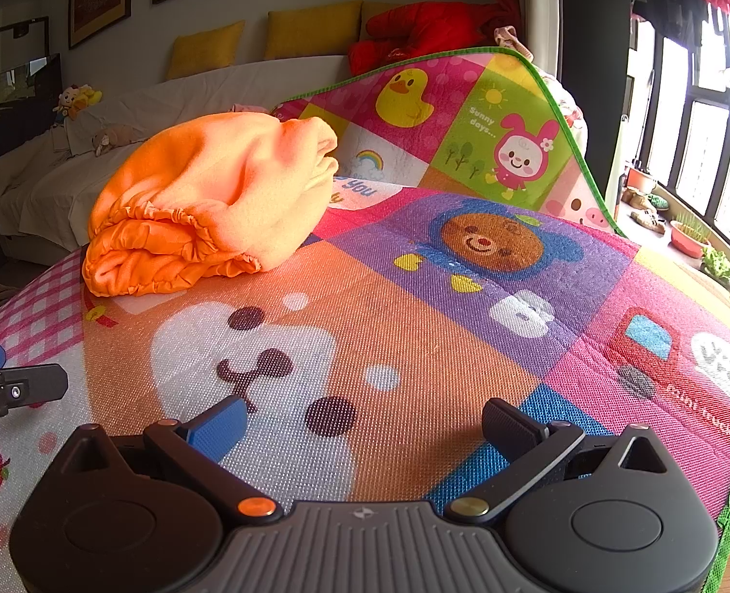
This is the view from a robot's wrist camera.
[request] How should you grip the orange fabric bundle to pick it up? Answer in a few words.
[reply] Pinch a thick fold firmly.
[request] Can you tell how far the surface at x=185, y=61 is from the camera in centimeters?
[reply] The z-distance from the camera to the surface at x=185, y=61 is 125.1 cm.
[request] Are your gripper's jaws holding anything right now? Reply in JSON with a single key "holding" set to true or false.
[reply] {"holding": false}
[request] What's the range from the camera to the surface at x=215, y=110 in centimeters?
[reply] The image puts the surface at x=215, y=110 at a depth of 121.7 cm.
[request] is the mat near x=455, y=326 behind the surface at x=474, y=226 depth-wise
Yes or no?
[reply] no
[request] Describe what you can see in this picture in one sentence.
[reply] A bundled orange cloth item with gathered edges rests on a colorful cartoon-patterned mat in front of my gripper, with a covered sofa, cushions and soft toys behind it and potted plants by the windows on the right.
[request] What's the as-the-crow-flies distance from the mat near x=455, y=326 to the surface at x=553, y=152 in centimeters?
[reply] The vector from the mat near x=455, y=326 to the surface at x=553, y=152 has a length of 44.9 cm.
